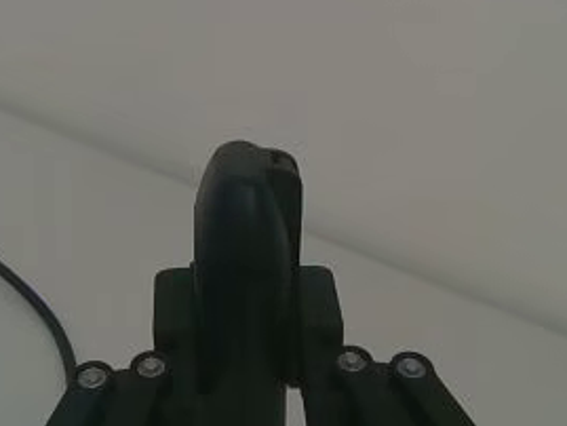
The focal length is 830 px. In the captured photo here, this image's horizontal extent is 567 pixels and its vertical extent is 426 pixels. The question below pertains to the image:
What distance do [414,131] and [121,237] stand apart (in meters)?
0.179

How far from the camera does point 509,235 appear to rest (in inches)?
18.84

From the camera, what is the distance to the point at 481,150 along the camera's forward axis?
0.458 metres

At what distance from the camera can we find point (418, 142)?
0.465 m

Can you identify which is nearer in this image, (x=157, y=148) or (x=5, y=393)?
(x=5, y=393)

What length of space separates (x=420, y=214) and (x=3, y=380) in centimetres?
24.6

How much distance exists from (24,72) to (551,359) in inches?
14.14

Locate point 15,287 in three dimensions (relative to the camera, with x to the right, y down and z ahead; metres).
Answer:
(-0.139, 0.039, 0.423)

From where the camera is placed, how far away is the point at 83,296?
1.431 feet

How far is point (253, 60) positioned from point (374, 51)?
0.071 meters

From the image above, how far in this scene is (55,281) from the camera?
0.439m

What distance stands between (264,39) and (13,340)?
211 millimetres

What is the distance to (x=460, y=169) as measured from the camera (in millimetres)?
467

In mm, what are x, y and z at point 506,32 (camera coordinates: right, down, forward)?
(112, -92, 423)

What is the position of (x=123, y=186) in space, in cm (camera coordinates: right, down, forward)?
(-10.3, -1.7, 52.6)

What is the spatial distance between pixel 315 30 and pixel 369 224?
0.121 m

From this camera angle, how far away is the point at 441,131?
45.9 cm

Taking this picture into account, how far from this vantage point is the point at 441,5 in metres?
0.425

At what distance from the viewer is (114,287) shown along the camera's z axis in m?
0.449
